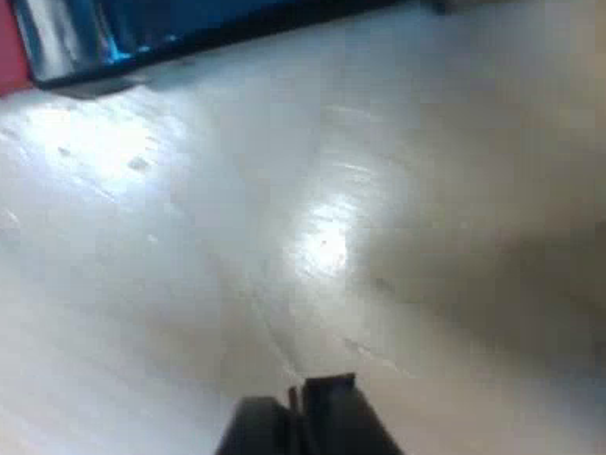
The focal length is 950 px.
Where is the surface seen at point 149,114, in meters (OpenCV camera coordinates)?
(-0.030, -0.022, 0.186)

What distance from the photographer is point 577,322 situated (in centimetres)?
17.0

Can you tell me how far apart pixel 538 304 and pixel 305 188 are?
4.7 centimetres

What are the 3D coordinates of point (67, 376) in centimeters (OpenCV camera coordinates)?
(-5.0, 3.2, 20.2)

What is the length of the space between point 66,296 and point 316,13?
8.5 centimetres

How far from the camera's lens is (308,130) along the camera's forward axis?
17.7 cm

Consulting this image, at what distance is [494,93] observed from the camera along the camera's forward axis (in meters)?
0.166

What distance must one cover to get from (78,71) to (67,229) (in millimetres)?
45

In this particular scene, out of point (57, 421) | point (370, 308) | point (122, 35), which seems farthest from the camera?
point (57, 421)

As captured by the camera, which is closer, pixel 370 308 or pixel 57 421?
pixel 370 308

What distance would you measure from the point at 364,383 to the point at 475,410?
0.84 inches

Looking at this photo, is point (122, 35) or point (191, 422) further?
point (191, 422)

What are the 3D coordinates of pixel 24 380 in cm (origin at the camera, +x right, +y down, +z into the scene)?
(-6.0, 3.3, 20.5)

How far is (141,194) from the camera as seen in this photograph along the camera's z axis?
0.622ft

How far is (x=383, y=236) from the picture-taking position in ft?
0.581

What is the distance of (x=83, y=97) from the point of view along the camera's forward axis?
0.600 feet

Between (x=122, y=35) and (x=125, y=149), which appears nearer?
(x=122, y=35)

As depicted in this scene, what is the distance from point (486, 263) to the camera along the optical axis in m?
0.172

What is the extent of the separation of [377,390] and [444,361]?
0.014 metres

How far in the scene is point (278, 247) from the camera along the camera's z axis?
183 millimetres

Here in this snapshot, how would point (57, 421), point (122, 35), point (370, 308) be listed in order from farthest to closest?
point (57, 421) → point (370, 308) → point (122, 35)

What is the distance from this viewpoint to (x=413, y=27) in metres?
0.168
